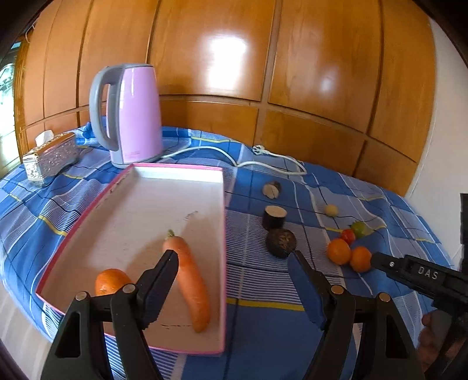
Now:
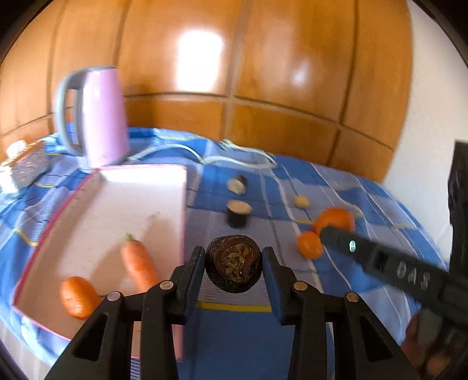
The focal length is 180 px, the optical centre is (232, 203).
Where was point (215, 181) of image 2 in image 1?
[250, 184]
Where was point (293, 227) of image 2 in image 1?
[323, 234]
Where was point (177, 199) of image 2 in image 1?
[216, 199]
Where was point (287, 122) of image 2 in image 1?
[317, 131]
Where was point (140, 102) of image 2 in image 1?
[173, 102]
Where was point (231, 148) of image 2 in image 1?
[263, 153]
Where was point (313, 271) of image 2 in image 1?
[341, 276]
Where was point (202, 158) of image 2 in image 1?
[236, 161]
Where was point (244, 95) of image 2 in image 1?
[277, 102]
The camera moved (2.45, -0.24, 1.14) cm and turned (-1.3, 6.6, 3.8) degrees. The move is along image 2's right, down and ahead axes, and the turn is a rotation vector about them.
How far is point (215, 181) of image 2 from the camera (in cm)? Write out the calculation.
In image 1: (250, 184)
Lens distortion: small
Without the rotation = (250, 184) rotated by (1.3, -6.6, -3.8) degrees = (228, 179)
Shift in x = 228 - 215 = 13 px
Pixels from centre = 228 - 232 = -4 px
Depth = (focal length * move right - pixels from centre * move ahead) / shift = (180 * 2.45 - (-4) * 1.14) / 13 = (441 - (-4.56)) / 13 = 445.56 / 13 = 34.3 cm
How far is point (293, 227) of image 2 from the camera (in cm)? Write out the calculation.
In image 1: (323, 234)
Lens distortion: too large to triangulate
Depth by eye ~ 27.5 cm
